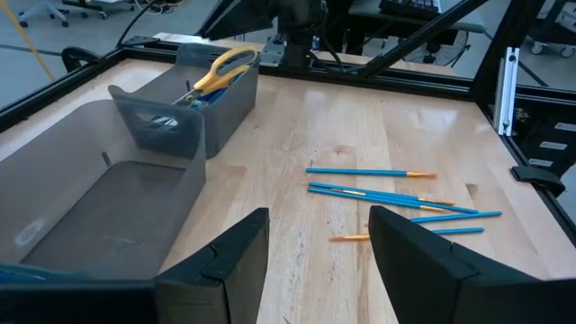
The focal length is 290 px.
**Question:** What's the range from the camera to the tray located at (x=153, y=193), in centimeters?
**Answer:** It's 33 cm away.

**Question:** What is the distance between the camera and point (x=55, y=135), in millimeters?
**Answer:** I'd say 277 mm.

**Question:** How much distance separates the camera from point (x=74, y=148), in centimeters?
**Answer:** Roughly 30 cm.

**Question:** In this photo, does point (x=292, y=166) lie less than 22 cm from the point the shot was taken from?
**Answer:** No

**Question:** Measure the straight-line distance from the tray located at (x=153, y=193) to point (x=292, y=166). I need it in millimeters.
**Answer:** Around 168 mm.

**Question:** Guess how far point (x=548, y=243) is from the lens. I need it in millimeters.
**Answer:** 307 mm, roughly.

